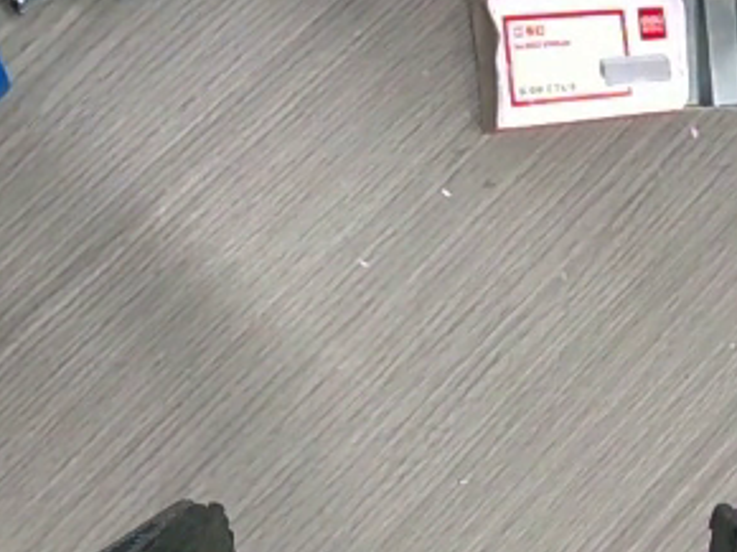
Which of these is closer to the viewer: the surface at (562, 72) or the surface at (171, 530)?
=> surface at (171, 530)
Which of these is closer to the viewer: the surface at (664, 454) or the surface at (235, 454)?
=> surface at (235, 454)
Which of these is closer to the viewer: the surface at (11, 179) or the surface at (710, 237)?
=> surface at (11, 179)
Can you tell how far the surface at (306, 72) is from the camera (centimetres)? Roughly is fine. Just the number.
=> 30
